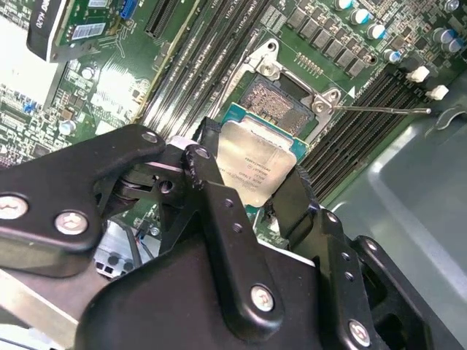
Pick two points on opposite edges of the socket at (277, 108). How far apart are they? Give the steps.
True size ≈ 5.1 cm
Edges: (247, 88), (305, 126)
Apparent size = √((305 - 247)² + (126 - 88)²) = 69 px
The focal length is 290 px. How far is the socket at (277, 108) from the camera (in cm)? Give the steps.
Depth = focal length × true size / apparent size = 290 × 5.1 / 69 = 21.4 cm
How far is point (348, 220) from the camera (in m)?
0.225
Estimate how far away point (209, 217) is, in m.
0.081
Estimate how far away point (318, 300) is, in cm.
8.1
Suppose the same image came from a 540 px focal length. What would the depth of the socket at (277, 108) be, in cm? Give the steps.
Depth = focal length × true size / apparent size = 540 × 5.1 / 69 = 39.9 cm
